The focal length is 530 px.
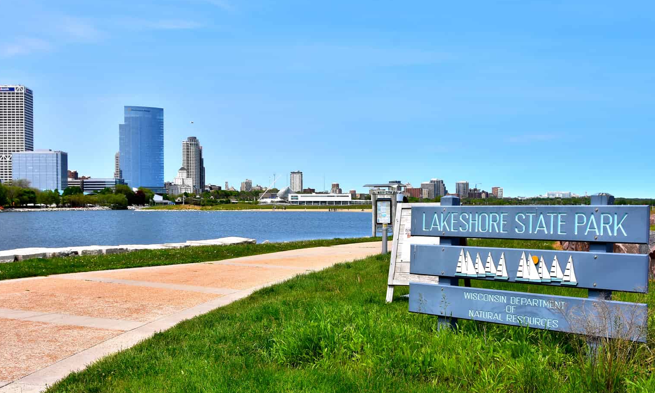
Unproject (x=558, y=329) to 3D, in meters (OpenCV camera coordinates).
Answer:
(2.20, 1.27, 4.92)

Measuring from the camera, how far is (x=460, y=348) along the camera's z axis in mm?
4874

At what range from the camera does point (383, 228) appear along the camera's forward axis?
635 inches

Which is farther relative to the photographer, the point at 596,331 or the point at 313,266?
the point at 313,266

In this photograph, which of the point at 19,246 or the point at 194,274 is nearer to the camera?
the point at 194,274

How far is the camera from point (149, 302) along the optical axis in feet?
29.0

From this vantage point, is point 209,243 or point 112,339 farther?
point 209,243

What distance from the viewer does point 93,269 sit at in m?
13.3

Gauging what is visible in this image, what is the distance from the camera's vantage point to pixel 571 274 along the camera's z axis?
4.93m

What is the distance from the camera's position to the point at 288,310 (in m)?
7.16

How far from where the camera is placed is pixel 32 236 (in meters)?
37.7

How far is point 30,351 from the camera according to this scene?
593 cm

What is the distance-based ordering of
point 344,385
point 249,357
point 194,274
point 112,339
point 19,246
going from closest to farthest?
point 344,385
point 249,357
point 112,339
point 194,274
point 19,246

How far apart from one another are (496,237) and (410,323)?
1468 mm

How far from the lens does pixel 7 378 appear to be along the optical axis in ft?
16.6

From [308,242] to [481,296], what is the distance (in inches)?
729

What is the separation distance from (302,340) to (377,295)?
3167mm

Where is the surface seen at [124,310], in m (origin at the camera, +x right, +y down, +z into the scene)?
(-3.08, 1.74, 8.14)

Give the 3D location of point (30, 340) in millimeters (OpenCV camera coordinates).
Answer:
(-3513, 1715, 6371)

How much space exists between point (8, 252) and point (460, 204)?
15512 mm

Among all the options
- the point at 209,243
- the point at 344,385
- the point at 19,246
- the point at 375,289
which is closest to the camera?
the point at 344,385

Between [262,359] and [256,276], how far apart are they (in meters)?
6.74

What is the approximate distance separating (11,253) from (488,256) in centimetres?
1529
